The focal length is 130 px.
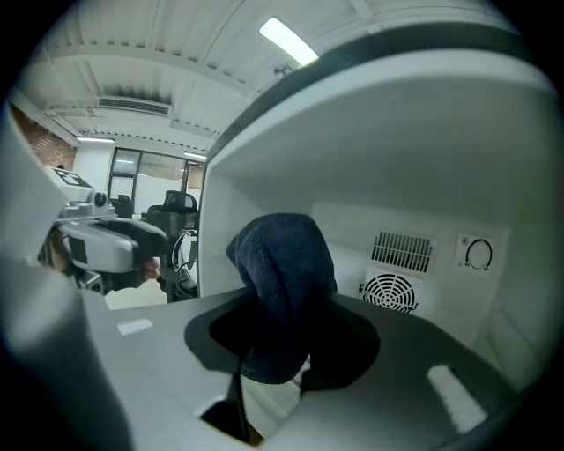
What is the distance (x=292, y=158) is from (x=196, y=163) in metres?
5.22

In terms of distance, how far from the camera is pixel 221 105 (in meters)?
1.78

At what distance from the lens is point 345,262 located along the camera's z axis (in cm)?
22.0

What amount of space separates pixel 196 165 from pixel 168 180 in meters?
1.04

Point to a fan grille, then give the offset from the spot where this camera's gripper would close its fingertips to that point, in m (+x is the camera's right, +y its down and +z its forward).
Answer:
(390,291), offset (0.166, 0.049, 0.049)

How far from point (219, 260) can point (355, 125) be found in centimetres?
18.2

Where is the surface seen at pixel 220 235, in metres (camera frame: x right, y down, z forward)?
(-0.079, 0.016, 0.155)

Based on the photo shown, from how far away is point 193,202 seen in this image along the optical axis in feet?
3.53

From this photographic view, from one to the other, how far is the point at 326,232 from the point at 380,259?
107mm

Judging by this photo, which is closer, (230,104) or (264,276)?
(264,276)

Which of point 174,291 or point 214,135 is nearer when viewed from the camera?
point 174,291

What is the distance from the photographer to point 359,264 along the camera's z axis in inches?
7.93

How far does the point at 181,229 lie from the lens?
0.94 m

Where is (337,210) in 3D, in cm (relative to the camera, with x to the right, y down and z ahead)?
(9.7, -2.2, 23.3)

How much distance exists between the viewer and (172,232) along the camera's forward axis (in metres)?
0.86

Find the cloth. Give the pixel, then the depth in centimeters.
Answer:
(286, 265), 8.4 centimeters

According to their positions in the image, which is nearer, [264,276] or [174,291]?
[264,276]

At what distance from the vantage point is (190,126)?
230.8 centimetres

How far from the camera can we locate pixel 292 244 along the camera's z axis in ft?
0.30

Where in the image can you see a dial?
[479, 254]
